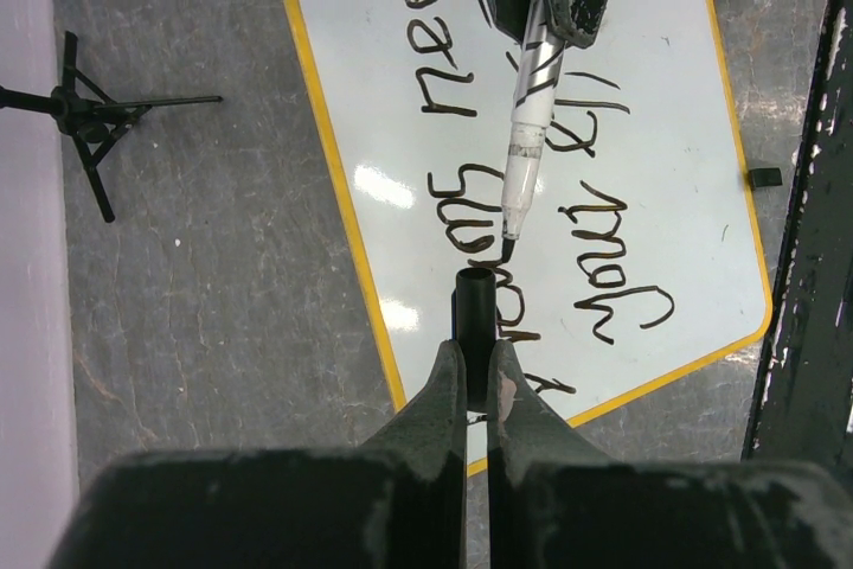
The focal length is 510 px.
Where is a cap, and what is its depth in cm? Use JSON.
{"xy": [473, 306], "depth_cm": 13.3}
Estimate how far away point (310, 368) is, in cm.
49.8
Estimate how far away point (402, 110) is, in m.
0.254
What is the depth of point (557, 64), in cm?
12.2
